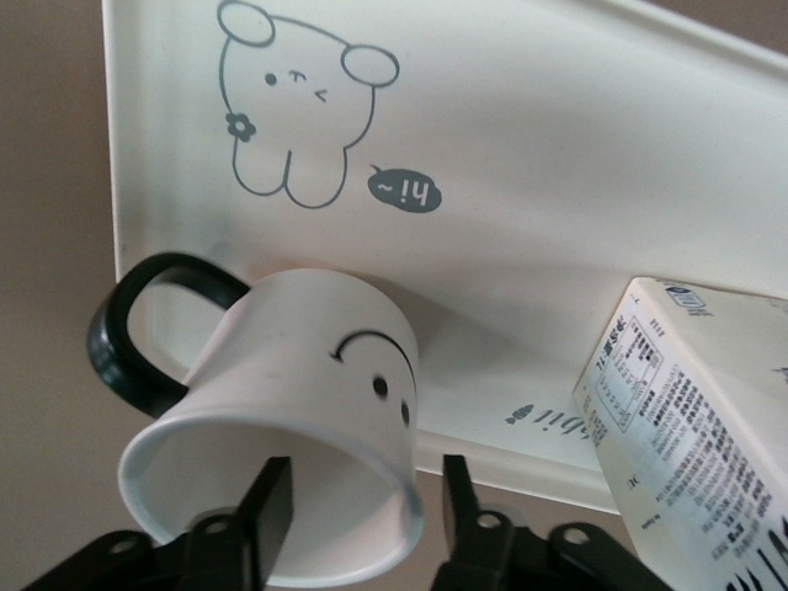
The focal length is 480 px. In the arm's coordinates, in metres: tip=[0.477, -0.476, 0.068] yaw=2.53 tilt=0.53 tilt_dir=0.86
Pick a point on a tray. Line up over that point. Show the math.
Tray: at (517, 122)
Where the gripper would land: (383, 345)
Offset right in the picture ≈ 0.049 m
Offset up in the picture ≈ 0.100 m
Picture right, in the arm's axes = (cos(yaw), sin(yaw)) = (cos(2.53), sin(2.53)) = (-0.819, 0.574)
Picture up, in the arm's axes = (-sin(yaw), cos(yaw)) = (-0.574, -0.819)
Move = offset right * picture right + offset up * picture up = 0.049 * (-0.819, 0.574) + 0.100 * (-0.574, -0.819) = (-0.098, -0.054) m
Target = tip + move = (0.477, -0.476) + (-0.098, -0.054) = (0.379, -0.530) m
Length of the move = sqrt((-0.098)^2 + (-0.054)^2) = 0.112 m
Lined up before moving (within 0.02 m)? 0.112 >= 0.02, so no
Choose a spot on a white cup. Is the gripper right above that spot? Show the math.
White cup: at (308, 357)
Where the gripper would land: (383, 345)
Offset right in the picture ≈ -0.019 m
Offset up in the picture ≈ 0.046 m (as if seen from straight overhead; perspective puts the point's pixel below the landing spot)
Picture right, in the arm's axes = (cos(yaw), sin(yaw)) = (cos(2.53), sin(2.53)) = (-0.819, 0.574)
Picture up, in the arm's axes = (-sin(yaw), cos(yaw)) = (-0.574, -0.819)
Move = offset right * picture right + offset up * picture up = -0.019 * (-0.819, 0.574) + 0.046 * (-0.574, -0.819) = (-0.011, -0.049) m
Target = tip + move = (0.477, -0.476) + (-0.011, -0.049) = (0.466, -0.525) m
Length of the move = sqrt((-0.011)^2 + (-0.049)^2) = 0.050 m
Lined up (within 0.02 m)? 0.050 >= 0.02, so no
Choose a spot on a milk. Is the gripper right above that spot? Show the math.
Milk: at (702, 419)
Where the gripper would land: (383, 345)
Offset right in the picture ≈ 0.103 m
Offset up in the picture ≈ 0.033 m (as if seen from straight overhead; perspective puts the point's pixel below the landing spot)
Picture right, in the arm's axes = (cos(yaw), sin(yaw)) = (cos(2.53), sin(2.53)) = (-0.819, 0.574)
Picture up, in the arm's axes = (-sin(yaw), cos(yaw)) = (-0.574, -0.819)
Move = offset right * picture right + offset up * picture up = 0.103 * (-0.819, 0.574) + 0.033 * (-0.574, -0.819) = (-0.103, 0.032) m
Target = tip + move = (0.477, -0.476) + (-0.103, 0.032) = (0.374, -0.444) m
Length of the move = sqrt((-0.103)^2 + 0.032^2) = 0.108 m
Lined up (within 0.02 m)? 0.108 >= 0.02, so no
